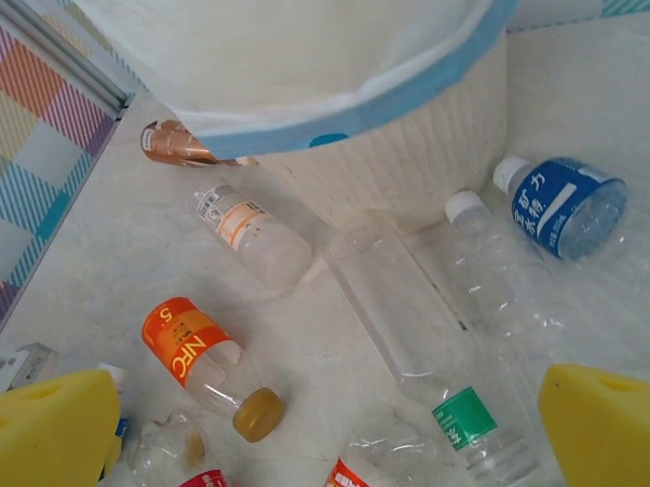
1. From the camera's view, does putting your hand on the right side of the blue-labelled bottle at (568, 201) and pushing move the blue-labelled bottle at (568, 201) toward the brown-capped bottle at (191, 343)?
yes
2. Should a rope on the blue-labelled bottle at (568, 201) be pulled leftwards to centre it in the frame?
yes
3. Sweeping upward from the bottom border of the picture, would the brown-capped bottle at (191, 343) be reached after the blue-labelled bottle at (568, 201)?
no
